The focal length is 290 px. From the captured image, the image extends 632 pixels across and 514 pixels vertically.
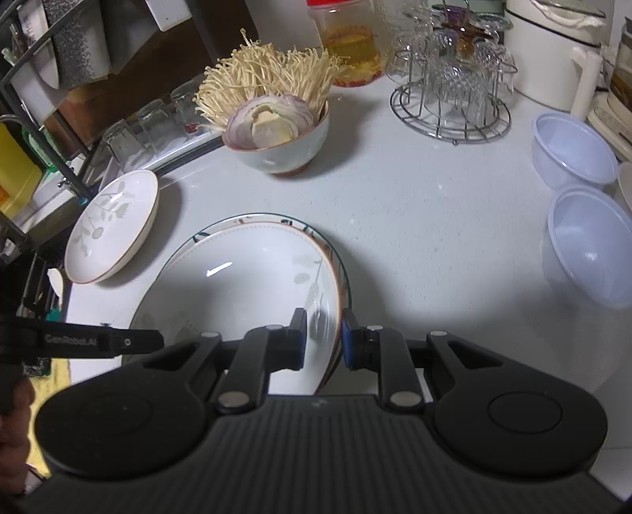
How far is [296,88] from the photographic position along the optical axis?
0.273 metres

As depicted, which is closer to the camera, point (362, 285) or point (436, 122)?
point (362, 285)

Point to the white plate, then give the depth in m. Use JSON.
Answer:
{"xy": [245, 277], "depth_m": 0.223}

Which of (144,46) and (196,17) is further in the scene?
(144,46)

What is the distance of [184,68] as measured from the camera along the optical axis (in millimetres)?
348

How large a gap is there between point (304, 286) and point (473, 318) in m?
0.132

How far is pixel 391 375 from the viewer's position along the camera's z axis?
0.214 ft

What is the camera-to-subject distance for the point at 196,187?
0.355 meters

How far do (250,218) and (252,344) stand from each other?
0.152m

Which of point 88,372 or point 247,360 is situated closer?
point 247,360

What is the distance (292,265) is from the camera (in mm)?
208

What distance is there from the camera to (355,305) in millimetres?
229

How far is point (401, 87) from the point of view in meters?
0.382

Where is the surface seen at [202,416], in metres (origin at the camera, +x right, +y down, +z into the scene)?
(-0.023, 0.034, 0.048)

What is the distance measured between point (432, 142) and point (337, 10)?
0.795 ft

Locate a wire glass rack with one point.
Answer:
[450, 99]

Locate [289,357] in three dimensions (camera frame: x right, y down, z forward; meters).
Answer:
(-0.011, 0.040, 0.097)

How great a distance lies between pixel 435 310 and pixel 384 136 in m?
0.218

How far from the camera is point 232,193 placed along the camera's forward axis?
33.2 cm
